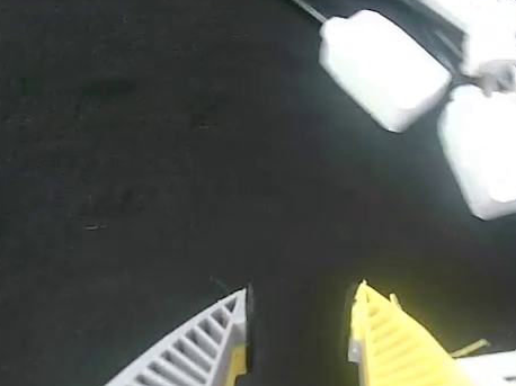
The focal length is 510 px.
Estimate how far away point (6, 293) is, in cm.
18.2
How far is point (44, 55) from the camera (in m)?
0.219
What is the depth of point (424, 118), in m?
0.230
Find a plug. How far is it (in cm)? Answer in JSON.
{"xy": [377, 64], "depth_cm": 21.6}
